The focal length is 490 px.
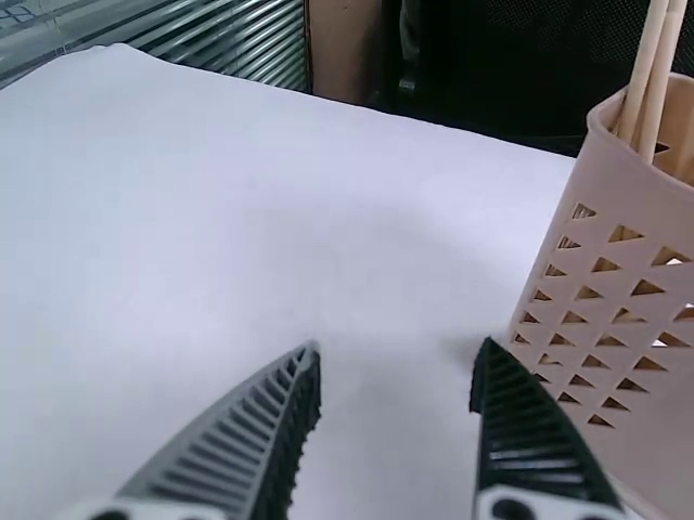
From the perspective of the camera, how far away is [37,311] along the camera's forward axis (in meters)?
0.303

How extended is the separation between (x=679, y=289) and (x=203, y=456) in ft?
0.522

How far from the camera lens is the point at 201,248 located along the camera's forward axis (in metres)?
0.343

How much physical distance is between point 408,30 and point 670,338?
27.75 inches

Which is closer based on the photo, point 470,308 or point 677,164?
point 677,164

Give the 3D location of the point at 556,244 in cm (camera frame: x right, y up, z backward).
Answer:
(8.4, 0.7, -19.9)

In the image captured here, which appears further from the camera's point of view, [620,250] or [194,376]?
[194,376]

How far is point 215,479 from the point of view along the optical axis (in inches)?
3.31

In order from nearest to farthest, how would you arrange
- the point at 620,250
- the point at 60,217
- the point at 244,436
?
the point at 244,436, the point at 620,250, the point at 60,217

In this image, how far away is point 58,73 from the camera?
0.528 m

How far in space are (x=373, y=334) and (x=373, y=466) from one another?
0.256 ft

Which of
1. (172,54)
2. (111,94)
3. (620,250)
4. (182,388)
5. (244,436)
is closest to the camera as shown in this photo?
(244,436)

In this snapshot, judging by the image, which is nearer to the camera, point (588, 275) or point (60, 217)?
point (588, 275)

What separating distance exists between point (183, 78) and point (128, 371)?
14.10 inches

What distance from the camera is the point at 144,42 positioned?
0.656 meters

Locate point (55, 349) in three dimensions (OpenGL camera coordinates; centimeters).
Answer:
(-16.9, -5.1, -28.3)

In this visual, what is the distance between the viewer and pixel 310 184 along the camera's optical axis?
1.301ft

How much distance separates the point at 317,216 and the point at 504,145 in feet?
0.622

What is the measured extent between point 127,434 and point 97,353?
0.191ft

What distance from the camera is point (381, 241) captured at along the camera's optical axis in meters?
0.349

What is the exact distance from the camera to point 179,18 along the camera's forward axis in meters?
0.694

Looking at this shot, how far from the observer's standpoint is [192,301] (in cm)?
30.9

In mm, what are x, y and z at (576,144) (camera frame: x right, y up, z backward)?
(312, 161, -675)
